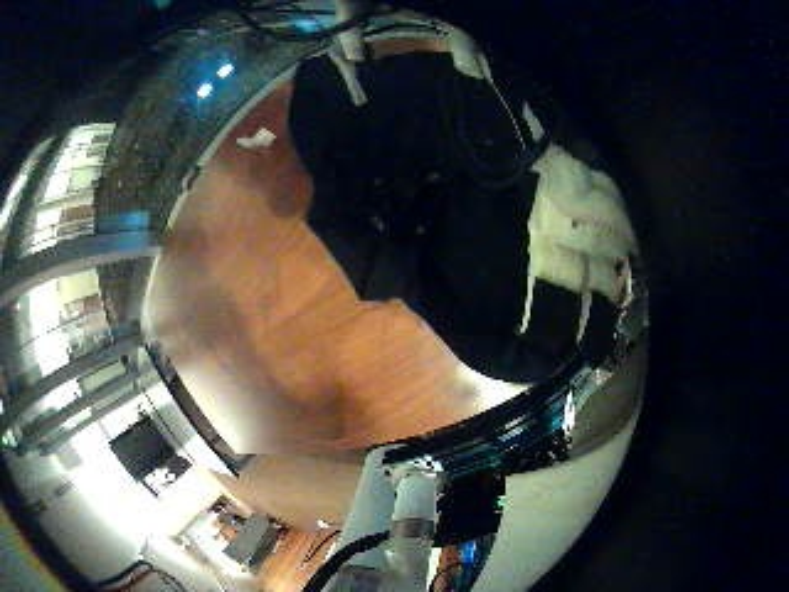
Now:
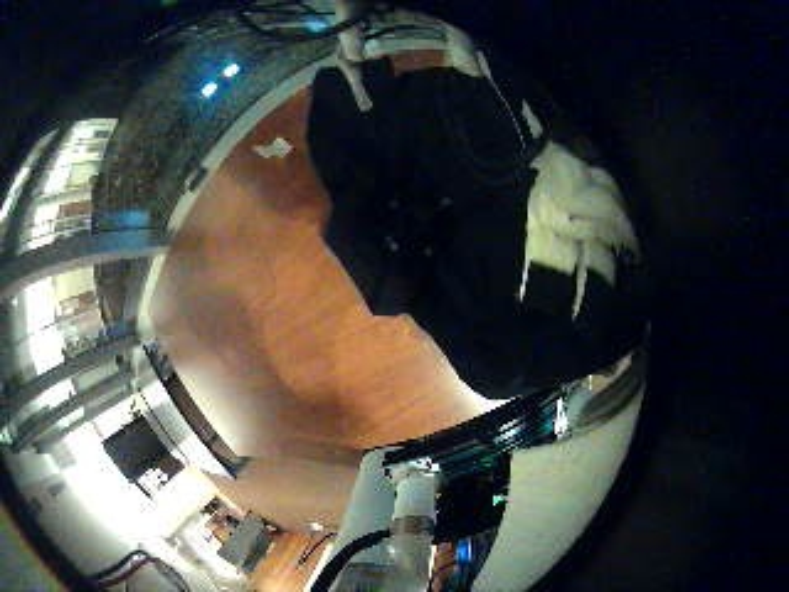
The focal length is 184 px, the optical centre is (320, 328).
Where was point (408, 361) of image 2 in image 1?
[404, 349]
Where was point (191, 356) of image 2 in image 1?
[191, 355]
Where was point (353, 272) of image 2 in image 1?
[342, 258]
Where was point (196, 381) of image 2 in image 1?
[196, 380]
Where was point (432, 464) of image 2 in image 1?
[434, 464]
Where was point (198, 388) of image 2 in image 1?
[198, 387]
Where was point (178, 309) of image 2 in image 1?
[176, 307]
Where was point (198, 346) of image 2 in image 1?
[196, 343]
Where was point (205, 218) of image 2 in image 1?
[199, 215]
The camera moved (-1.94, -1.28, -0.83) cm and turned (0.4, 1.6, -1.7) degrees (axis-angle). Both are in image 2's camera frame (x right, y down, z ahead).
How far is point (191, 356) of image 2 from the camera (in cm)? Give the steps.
Match in image 1: (191, 355)
Lens distortion: too large to triangulate
Estimated depth ≈ 43.9 cm
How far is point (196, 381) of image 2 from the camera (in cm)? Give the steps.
Match in image 1: (196, 380)
Lens distortion: too large to triangulate
Estimated depth ≈ 46.8 cm
